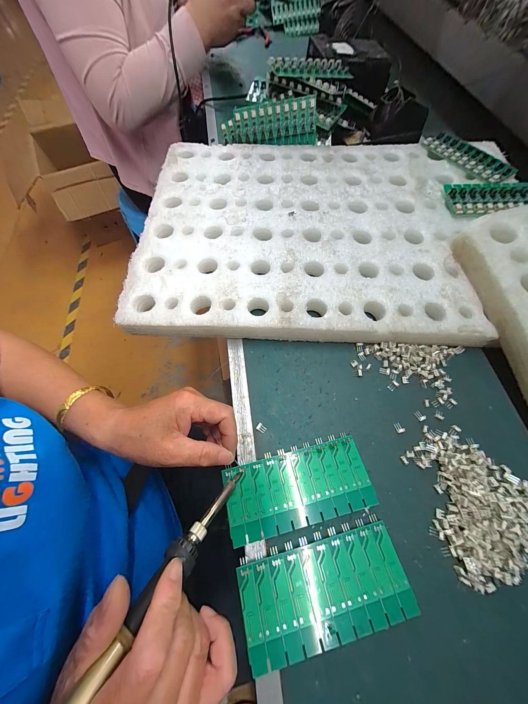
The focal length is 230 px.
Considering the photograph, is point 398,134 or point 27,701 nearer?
point 27,701

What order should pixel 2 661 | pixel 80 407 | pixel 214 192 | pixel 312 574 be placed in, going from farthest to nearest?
pixel 214 192 → pixel 80 407 → pixel 312 574 → pixel 2 661

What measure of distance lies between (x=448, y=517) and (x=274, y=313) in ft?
0.868

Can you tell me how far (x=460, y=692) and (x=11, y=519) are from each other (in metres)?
0.352

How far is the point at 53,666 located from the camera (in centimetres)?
15.1

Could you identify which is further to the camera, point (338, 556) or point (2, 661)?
point (338, 556)

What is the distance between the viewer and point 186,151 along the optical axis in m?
0.411

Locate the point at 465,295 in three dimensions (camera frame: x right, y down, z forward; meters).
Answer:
(0.244, -0.069, 0.285)

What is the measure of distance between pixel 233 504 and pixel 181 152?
0.540m

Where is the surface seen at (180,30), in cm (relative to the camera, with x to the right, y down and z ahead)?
(-16.3, -62.5, 45.5)

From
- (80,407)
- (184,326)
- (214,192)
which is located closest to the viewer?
(80,407)

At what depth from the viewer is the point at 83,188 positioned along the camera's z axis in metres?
1.097

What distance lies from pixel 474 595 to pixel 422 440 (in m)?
0.125

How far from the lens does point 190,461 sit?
0.210 metres

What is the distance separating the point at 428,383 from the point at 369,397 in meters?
0.071

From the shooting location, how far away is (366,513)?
226 millimetres

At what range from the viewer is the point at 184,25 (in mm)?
442

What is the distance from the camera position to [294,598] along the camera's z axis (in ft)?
0.638

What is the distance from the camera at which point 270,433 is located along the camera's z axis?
25.7 cm

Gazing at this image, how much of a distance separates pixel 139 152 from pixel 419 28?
0.727 metres

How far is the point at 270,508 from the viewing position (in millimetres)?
219

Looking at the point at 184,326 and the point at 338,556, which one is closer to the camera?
the point at 338,556

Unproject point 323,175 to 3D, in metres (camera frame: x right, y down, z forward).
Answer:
(0.098, -0.288, 0.383)
